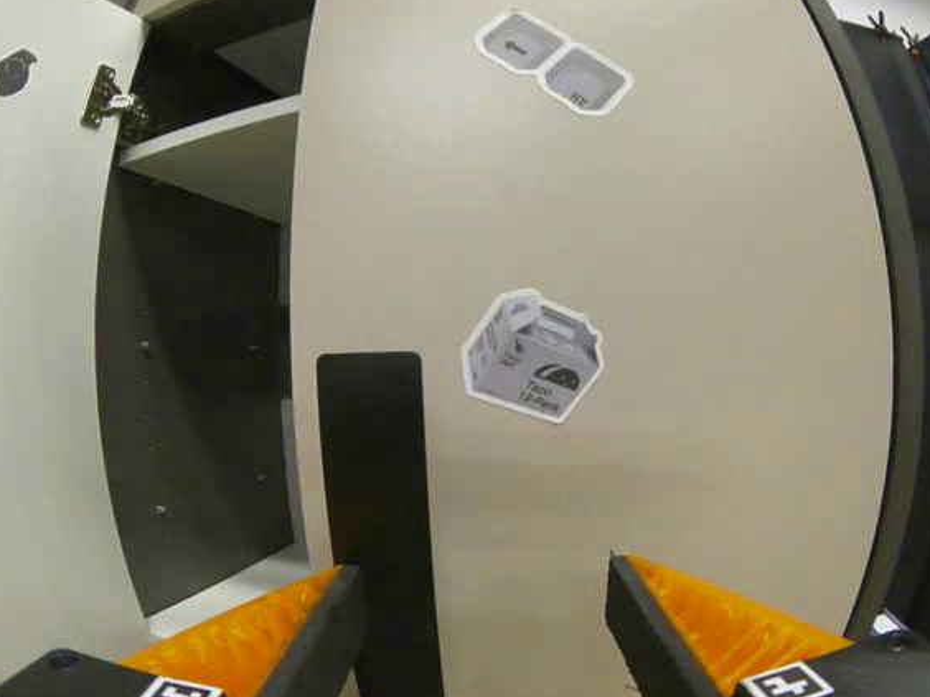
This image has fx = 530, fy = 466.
From the viewpoint of this photo, the small box at pixel 535,350 is 0.195 m away.
The small box at pixel 535,350 is approximately 0.048 m in width.
